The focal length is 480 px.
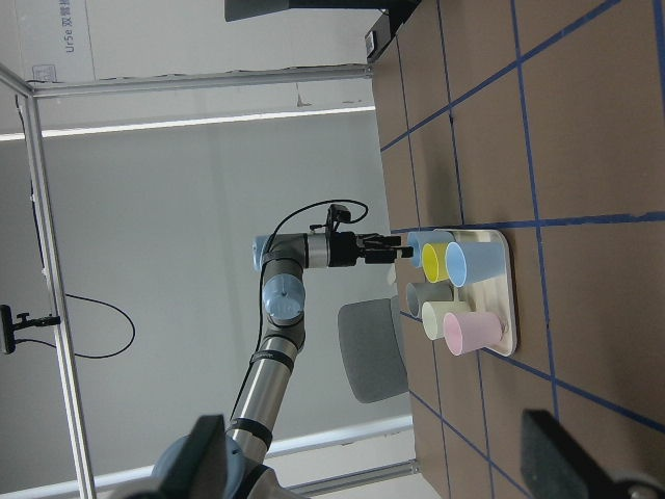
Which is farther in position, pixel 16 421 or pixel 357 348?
pixel 16 421

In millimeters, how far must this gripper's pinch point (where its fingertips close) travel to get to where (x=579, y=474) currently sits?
67

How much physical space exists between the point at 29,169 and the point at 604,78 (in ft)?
4.214

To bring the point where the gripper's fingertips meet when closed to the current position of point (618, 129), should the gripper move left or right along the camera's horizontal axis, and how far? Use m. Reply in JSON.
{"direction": "right", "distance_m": 0.309}

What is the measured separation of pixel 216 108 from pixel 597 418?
229.6cm

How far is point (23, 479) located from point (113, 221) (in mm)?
1317

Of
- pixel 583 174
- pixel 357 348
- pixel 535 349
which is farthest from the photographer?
pixel 357 348

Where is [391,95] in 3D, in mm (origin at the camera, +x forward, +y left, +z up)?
(1255, -147, 401)

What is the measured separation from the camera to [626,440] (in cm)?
59.5

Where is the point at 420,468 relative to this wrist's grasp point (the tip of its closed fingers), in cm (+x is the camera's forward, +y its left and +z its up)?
(126.9, -24.1, -59.0)

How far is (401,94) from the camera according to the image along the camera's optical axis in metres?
1.188

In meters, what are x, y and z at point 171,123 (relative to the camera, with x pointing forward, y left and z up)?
(2.456, 0.827, 0.643)

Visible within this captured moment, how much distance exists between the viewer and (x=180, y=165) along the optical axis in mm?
2467

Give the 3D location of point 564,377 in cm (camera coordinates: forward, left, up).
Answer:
(70.0, -33.4, -18.6)

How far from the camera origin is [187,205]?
2471 mm

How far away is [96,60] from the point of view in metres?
2.400

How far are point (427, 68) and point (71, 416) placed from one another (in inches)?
48.36

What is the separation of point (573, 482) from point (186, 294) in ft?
8.185

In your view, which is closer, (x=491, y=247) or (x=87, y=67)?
(x=491, y=247)

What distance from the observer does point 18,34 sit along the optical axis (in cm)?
233.5

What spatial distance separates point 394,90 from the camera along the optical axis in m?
1.233

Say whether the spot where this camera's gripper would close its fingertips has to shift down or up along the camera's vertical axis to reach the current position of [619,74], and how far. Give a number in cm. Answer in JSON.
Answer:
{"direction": "up", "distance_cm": 25.2}

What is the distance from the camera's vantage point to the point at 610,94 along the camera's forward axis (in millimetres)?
549

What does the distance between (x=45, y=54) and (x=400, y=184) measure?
2080mm

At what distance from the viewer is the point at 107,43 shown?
2.407 meters

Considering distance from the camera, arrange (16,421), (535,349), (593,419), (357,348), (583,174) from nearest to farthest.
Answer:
(583,174)
(593,419)
(535,349)
(357,348)
(16,421)

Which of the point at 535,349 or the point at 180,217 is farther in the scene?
the point at 180,217
